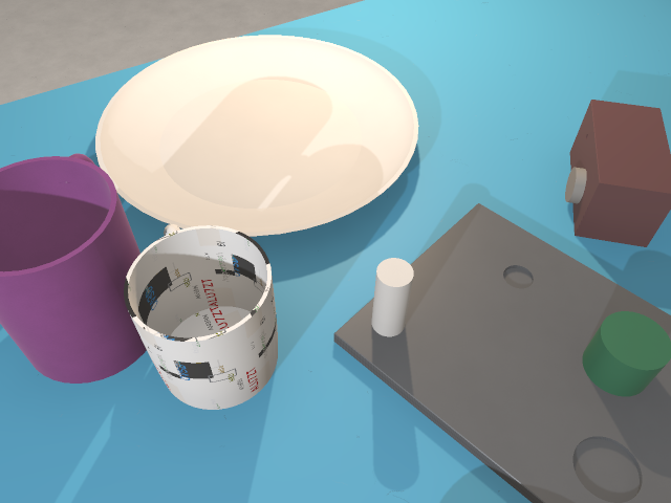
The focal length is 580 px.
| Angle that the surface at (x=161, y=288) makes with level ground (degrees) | 89 |
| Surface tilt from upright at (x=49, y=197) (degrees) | 0 |
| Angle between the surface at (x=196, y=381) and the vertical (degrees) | 1 |
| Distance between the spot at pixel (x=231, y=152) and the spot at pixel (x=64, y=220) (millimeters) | 166 |
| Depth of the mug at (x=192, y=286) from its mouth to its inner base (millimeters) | 76 |
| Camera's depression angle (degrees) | 50 |
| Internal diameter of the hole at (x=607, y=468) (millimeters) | 36 |
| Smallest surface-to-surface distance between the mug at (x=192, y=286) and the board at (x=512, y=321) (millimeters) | 36 |
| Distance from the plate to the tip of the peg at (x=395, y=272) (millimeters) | 53 |
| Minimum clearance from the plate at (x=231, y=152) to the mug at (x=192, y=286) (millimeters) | 30 |
